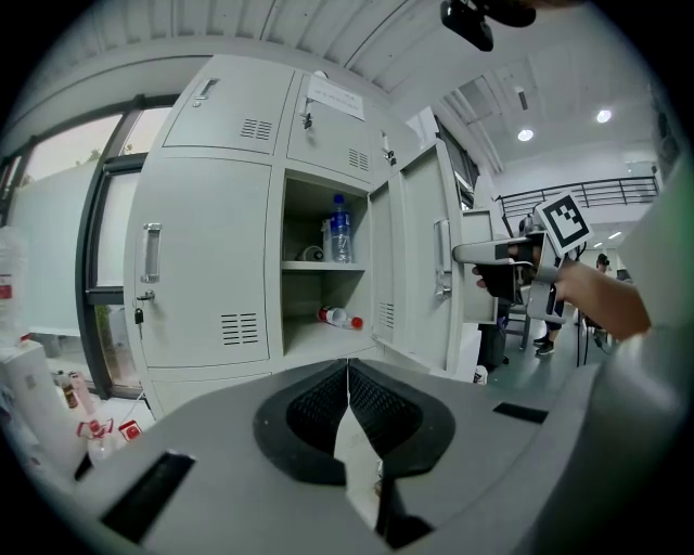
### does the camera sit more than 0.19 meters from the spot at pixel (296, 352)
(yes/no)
Yes

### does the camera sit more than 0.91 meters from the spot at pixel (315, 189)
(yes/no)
No

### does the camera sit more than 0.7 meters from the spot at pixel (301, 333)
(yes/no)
No

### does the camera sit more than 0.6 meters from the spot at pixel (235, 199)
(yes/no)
No

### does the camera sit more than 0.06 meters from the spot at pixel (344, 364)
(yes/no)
Yes

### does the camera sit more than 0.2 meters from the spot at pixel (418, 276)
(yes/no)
Yes

